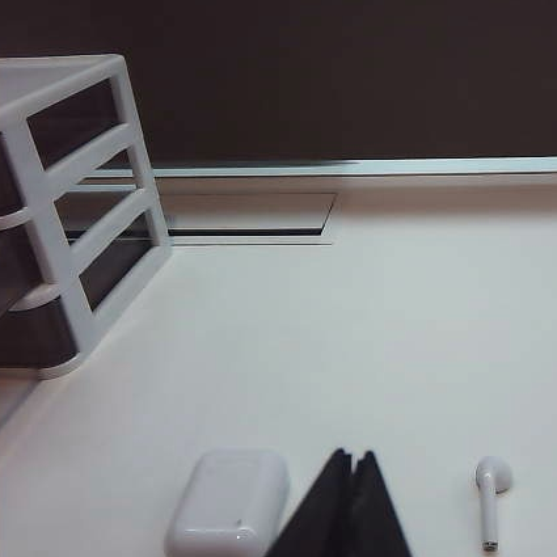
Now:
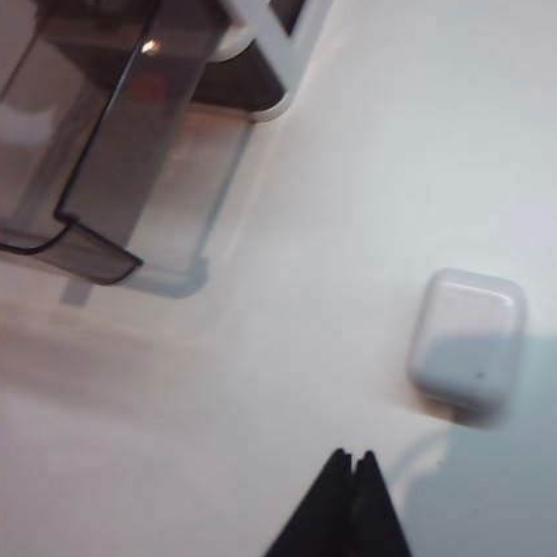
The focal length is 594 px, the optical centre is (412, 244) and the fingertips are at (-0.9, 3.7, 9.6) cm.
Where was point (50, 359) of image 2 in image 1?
out of view
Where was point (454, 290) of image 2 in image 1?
[217, 460]
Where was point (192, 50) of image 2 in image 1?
out of view
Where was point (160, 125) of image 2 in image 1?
out of view
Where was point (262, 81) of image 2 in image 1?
[58, 337]
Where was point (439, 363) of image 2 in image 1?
[198, 520]
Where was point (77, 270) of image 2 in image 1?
out of view
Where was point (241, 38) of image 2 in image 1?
[48, 292]
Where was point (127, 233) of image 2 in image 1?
out of view
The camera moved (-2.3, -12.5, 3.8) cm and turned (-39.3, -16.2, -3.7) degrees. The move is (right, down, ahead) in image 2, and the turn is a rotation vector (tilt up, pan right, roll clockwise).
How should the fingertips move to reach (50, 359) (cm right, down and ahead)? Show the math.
Match in image 1: out of view, so can't triangulate
Estimated depth ≈ 29.5 cm
Right of the camera ≈ -17.8 cm
Down from the camera ≈ 5.7 cm
From the fingertips = (right, down, depth) - fingertips = (-17.8, 5.7, 29.5) - (-0.9, 3.7, 9.6) = (-16.9, 2.0, 19.9) cm
Between the fingers? no
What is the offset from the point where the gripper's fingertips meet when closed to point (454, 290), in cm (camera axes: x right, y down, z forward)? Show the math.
Match in image 1: (217, 460)
Lens distortion: small
Corrected for the turn = (217, 460) rotated by (39.3, 16.2, 3.7) degrees = (398, 26)
Disparity in y = 26 - 290 = -264 px
Pixels from centre = 26 - 244 = -218 px
Depth = (focal length · move down - pixels from centre · move ahead) / disparity = (594 · (-12.5) - (-218) · 3.8) / (-264) = (-7425 - (-828.4)) / (-264) = -6596.6 / (-264) = 25.0 cm
Right of the camera = (x - centre x) · depth / focal length = (454 - 412) · 25.0 / 594 = 1.8 cm
Down from the camera = (y - centre y) · depth / focal length = (290 - 244) · 25.0 / 594 = 1.9 cm
From the fingertips = (right, down, depth) - fingertips = (1.8, 1.9, 25.0) - (-0.9, 3.7, 9.6) = (2.7, -1.8, 15.4) cm
Between the fingers? no
